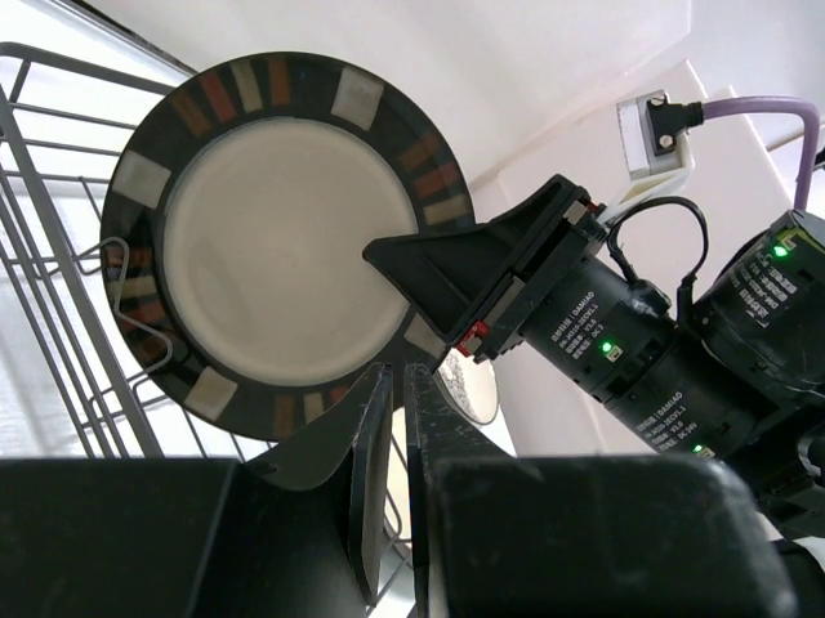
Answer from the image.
Does the plate at (271, 245) lie on the left-hand or right-hand side of the gripper?
I'm going with left.
In gripper-forward terms, how far away is the plate at (271, 245) from the tips? In centimetres, please.
Something like 13.3 cm.
